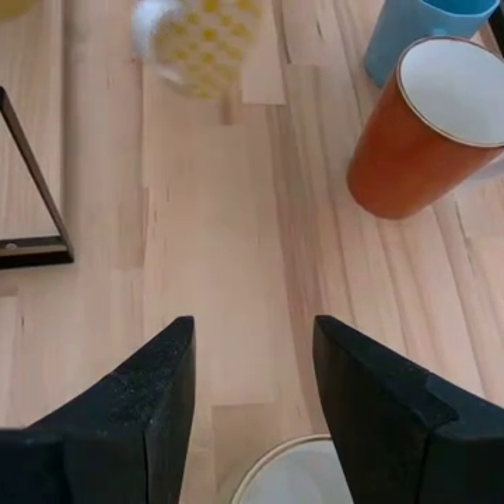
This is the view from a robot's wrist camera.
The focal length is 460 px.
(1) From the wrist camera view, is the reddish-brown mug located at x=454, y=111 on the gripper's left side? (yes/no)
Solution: no
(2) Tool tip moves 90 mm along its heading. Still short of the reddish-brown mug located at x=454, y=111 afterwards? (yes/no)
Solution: yes
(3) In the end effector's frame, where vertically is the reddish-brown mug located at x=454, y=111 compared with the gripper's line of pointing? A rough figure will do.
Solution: 39 mm up
